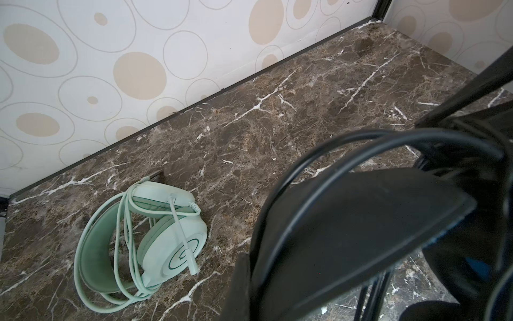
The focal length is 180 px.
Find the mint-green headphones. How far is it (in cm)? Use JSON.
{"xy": [171, 244], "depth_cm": 24.3}
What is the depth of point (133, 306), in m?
0.297
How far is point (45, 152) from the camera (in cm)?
41.4
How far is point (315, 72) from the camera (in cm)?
49.7
